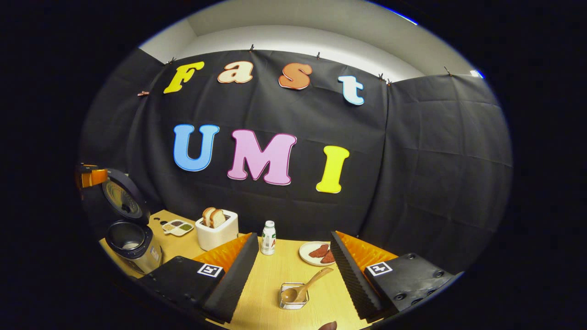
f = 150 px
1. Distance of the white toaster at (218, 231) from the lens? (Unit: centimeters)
46.2cm.
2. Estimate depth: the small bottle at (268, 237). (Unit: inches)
About 20.9in.
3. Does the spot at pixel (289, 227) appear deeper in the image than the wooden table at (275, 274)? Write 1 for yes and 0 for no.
1
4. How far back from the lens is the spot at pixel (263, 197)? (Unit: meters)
Roughly 0.802m.
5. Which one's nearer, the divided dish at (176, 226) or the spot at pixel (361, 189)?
It's the divided dish at (176, 226).
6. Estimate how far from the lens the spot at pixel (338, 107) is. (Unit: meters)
About 0.830m from the camera.
